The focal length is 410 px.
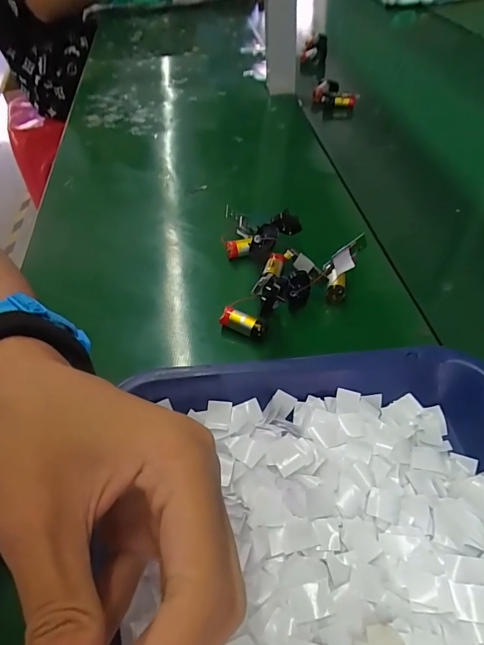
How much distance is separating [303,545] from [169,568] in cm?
11.7

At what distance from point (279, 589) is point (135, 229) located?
34.4cm

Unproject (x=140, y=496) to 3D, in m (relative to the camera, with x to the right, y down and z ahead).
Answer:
(-0.038, 0.065, 0.153)

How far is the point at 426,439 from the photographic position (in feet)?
0.84

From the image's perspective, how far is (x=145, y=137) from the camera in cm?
55.0

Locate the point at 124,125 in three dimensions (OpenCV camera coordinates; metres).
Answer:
(-0.166, -0.278, 0.578)

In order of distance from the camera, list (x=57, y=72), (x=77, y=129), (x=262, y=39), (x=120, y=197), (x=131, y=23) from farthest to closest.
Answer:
(x=57, y=72)
(x=131, y=23)
(x=262, y=39)
(x=77, y=129)
(x=120, y=197)

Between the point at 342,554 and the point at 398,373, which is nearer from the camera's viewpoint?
the point at 342,554

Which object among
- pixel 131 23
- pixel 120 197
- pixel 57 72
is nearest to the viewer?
pixel 120 197

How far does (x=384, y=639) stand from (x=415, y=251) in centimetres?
111.0

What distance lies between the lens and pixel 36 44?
1029mm

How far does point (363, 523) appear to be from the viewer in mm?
216

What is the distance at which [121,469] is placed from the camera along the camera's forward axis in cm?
12.9

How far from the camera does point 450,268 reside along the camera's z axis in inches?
42.56

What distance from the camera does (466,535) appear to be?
0.689 feet

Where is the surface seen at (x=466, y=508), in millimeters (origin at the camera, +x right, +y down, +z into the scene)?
(120, 99, 219)

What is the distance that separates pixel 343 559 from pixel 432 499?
61 mm

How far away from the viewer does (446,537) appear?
209 mm

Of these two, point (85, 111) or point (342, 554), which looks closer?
point (342, 554)

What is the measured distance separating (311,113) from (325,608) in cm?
64.2

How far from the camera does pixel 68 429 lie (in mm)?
131

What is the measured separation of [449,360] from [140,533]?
21.3cm

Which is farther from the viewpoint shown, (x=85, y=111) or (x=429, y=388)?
(x=85, y=111)
